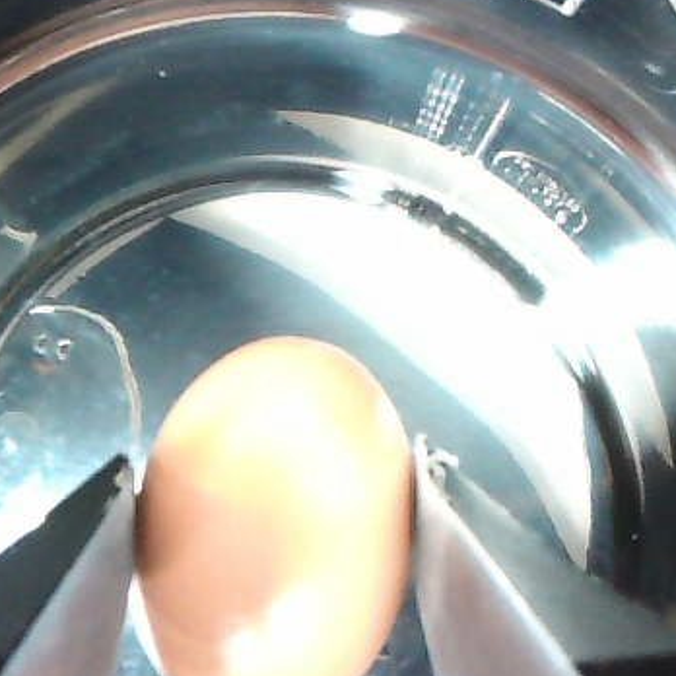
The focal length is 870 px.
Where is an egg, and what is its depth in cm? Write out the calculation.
Position in the image: (274, 515)
Edge pixels: (136, 533), (410, 533)
Span in the image = 410 - 136 = 274 px
Physical span: about 3.3 cm
Depth = focal length * physical span / span in the image = 870 * 3.3 / 274 = 10.5 cm
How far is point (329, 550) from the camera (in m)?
0.106
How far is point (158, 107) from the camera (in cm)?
16.0
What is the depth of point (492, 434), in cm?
18.0
